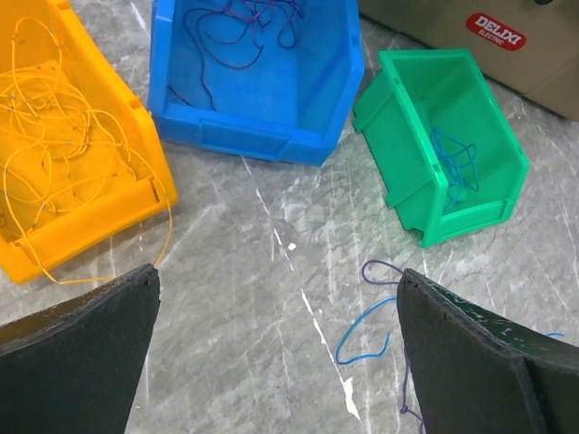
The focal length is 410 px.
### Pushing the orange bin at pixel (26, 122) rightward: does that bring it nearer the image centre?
yes

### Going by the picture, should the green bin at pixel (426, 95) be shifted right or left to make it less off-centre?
left

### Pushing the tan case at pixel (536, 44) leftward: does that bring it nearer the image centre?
yes

